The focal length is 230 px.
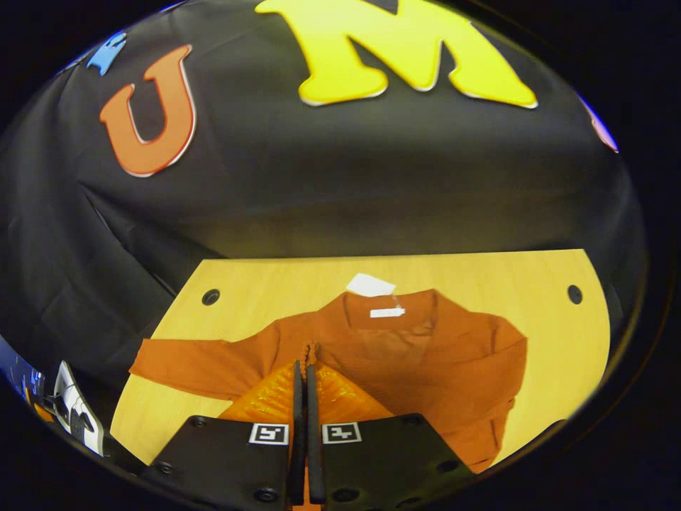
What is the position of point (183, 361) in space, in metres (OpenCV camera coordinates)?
(-0.313, 0.251, 0.338)

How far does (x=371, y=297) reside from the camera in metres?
0.417

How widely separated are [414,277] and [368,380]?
0.788ft

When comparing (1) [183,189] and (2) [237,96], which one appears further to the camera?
(1) [183,189]

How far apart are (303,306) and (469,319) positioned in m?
0.313

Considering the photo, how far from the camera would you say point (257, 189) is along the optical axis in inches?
14.44

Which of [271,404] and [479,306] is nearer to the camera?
[271,404]

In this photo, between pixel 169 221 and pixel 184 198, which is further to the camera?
pixel 169 221

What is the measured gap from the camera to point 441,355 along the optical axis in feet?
0.964

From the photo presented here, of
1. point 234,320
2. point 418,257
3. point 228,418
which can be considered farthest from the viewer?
point 418,257

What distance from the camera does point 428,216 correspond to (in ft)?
1.252

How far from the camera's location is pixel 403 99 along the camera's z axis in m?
0.229

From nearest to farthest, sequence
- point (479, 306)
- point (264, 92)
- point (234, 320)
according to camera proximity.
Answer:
point (264, 92), point (479, 306), point (234, 320)

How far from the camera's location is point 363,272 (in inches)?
18.71

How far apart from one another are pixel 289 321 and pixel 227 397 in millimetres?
204

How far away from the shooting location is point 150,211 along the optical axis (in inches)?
15.90

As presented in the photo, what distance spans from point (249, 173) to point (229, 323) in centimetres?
34.3

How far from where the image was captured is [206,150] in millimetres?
305

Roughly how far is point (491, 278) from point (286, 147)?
466mm

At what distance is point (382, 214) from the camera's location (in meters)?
0.391

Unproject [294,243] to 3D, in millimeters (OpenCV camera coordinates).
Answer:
(-98, -29, 486)

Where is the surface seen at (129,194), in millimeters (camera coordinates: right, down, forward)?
(-502, -181, 357)

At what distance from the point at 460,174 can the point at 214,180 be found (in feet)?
1.379
